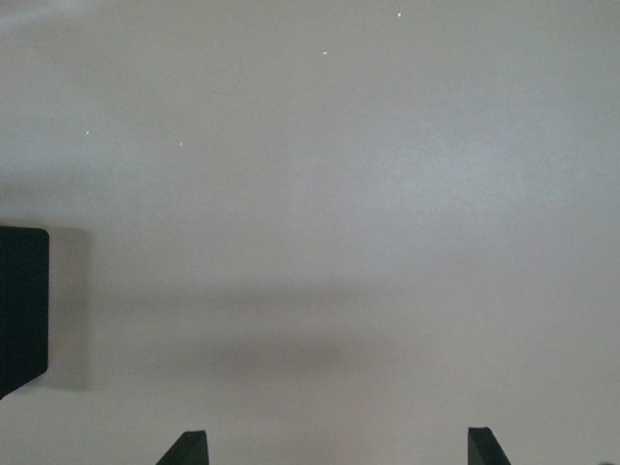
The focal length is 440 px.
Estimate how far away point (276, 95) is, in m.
0.62
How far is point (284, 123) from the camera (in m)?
0.62
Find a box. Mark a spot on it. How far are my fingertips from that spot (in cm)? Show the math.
Where the fingertips would meet: at (338, 435), depth ≈ 16.4 cm
Box: at (21, 303), depth ≈ 59.1 cm
Forward = object depth − fingertip depth = 59.1 − 16.4 = 42.7 cm
Right of the fingertips ≈ -45.8 cm
Down from the fingertips ≈ -2.1 cm
Total distance = √(forward² + right² + down²) = √(42.7² + (-45.8)² + (-2.1)²) = 62.7 cm
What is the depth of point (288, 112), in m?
0.62
